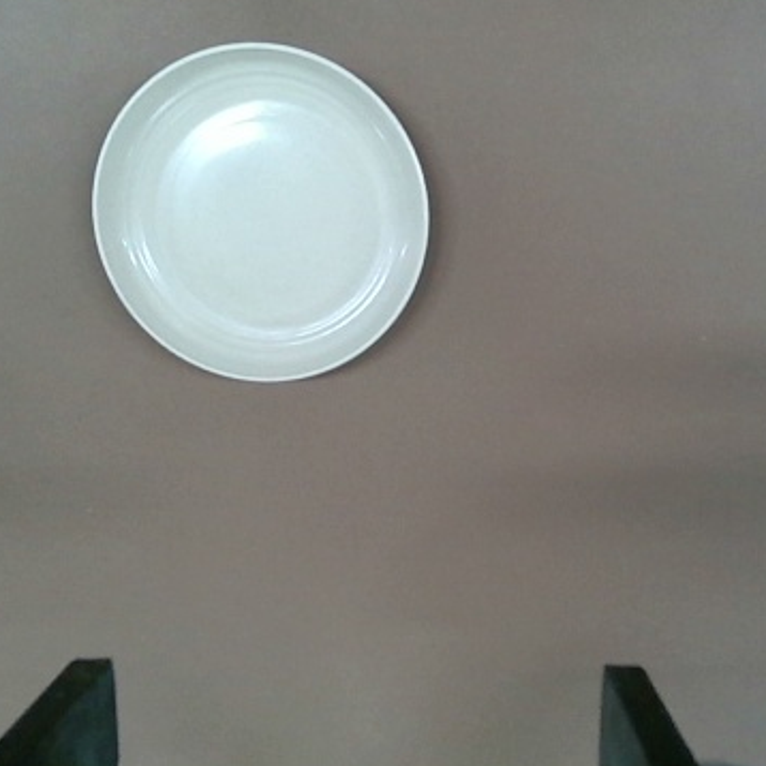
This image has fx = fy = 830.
Not the length, the width: how wide is the beige plate? Report lengths in cm. Round it. Leave out the unit.
20

